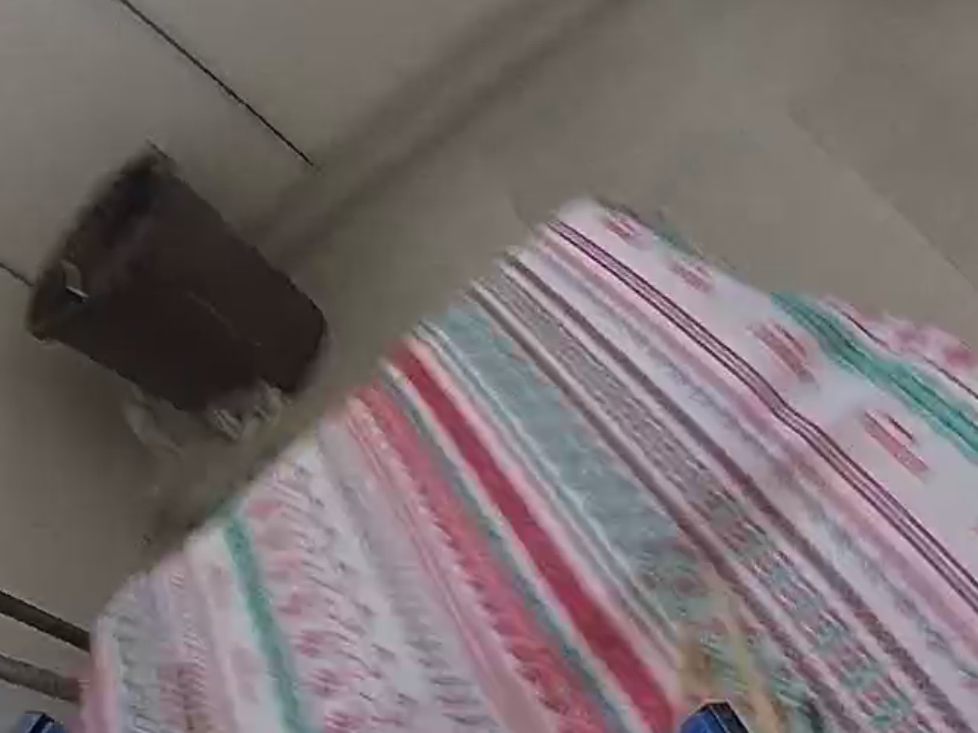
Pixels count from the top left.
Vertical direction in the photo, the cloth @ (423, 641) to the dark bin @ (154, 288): up.
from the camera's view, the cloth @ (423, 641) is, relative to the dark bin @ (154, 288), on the right.
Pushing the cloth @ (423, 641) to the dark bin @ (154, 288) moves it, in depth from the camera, farther
